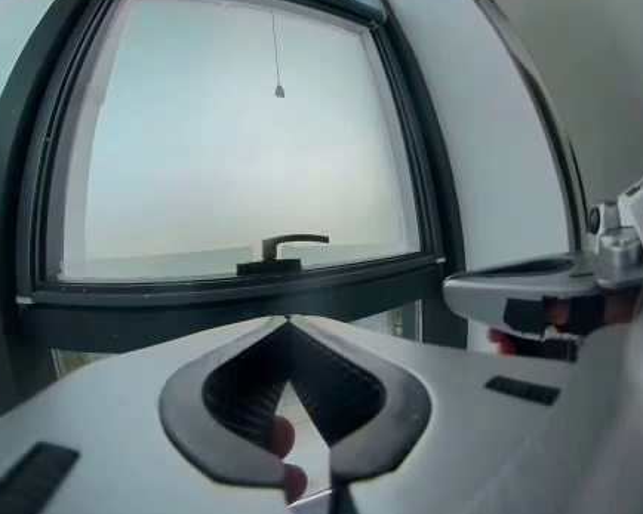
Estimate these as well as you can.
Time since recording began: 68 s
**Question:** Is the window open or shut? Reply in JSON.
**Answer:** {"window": "shut"}

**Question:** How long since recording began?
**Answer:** It has been 68 seconds since recording began.

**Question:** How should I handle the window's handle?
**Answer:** Grip it by the lever and turn it gently without forcing it.

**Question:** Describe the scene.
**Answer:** A gripper with pale jaws and dark ridged inner pads is in front of a dark-framed window. A pale covering fills the upper pane, with a cord hanging in front of it. Another grey gripper-like device is on the right, and some fingertips are visible.

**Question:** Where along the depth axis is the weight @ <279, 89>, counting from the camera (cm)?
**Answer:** Roughly 42.1 centimeters.

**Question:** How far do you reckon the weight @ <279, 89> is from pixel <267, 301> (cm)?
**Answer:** I get 46.5 centimeters.

